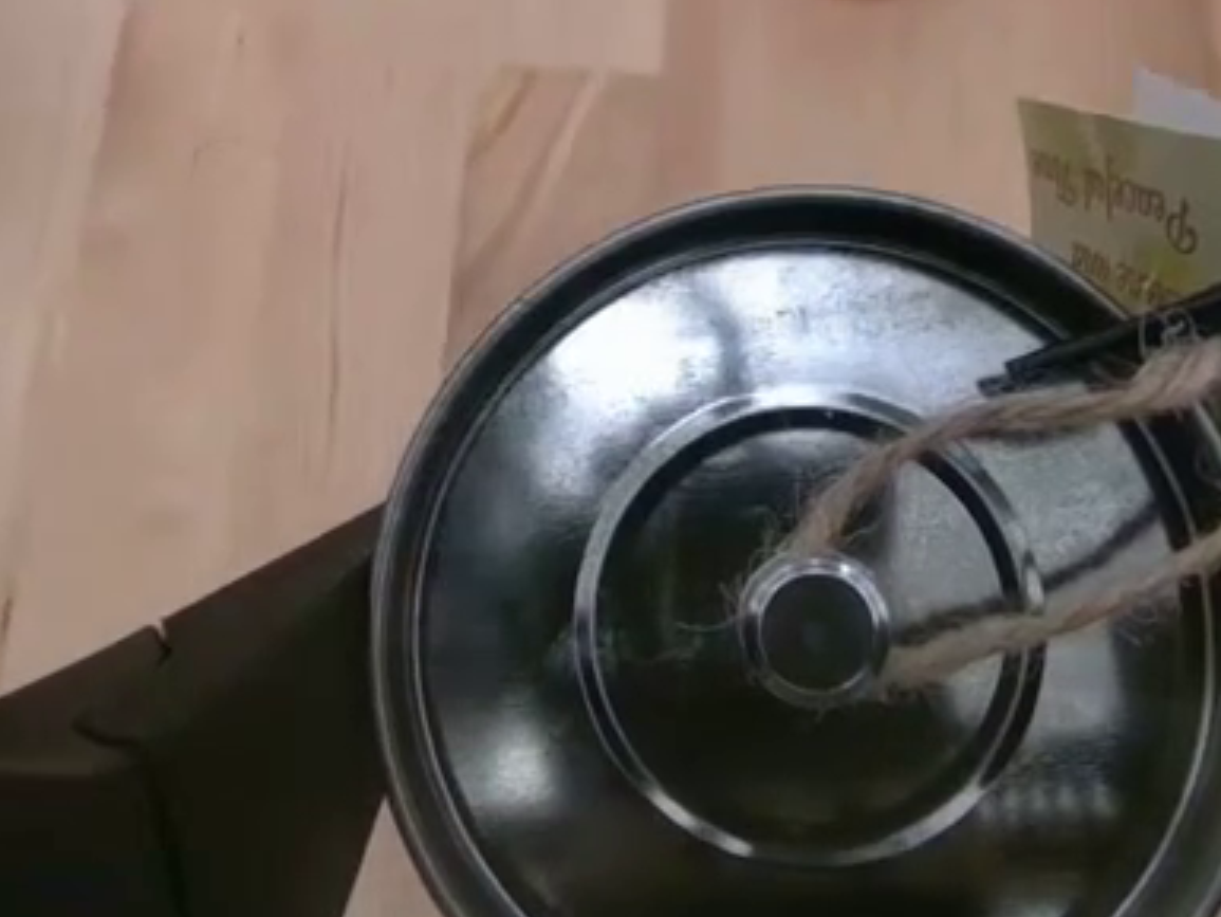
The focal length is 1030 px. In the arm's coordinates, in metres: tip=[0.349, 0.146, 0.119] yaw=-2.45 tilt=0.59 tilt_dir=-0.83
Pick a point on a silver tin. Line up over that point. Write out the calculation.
Silver tin: at (813, 613)
Spot straight below the gripper: (792, 535)
Error right in the picture ~ 0.000 m
Error up in the picture ~ -0.008 m
Picture right, in the arm's axes = (cos(yaw), sin(yaw)) = (cos(-2.45), sin(-2.45)) = (-0.770, -0.638)
Picture up, in the arm's axes = (-sin(yaw), cos(yaw)) = (0.638, -0.770)
Move = error right * picture right + error up * picture up = 0.000 * (-0.770, -0.638) + (-0.008) * (0.638, -0.770) = (-0.005, 0.006) m
New position = tip + move = (0.349, 0.146) + (-0.005, 0.006) = (0.344, 0.152) m
Distance to move = sqrt((-0.005)**2 + 0.006**2) = 0.008 m
Lined up before the move (within 0.02 m)? 0.008 < 0.02, so yes
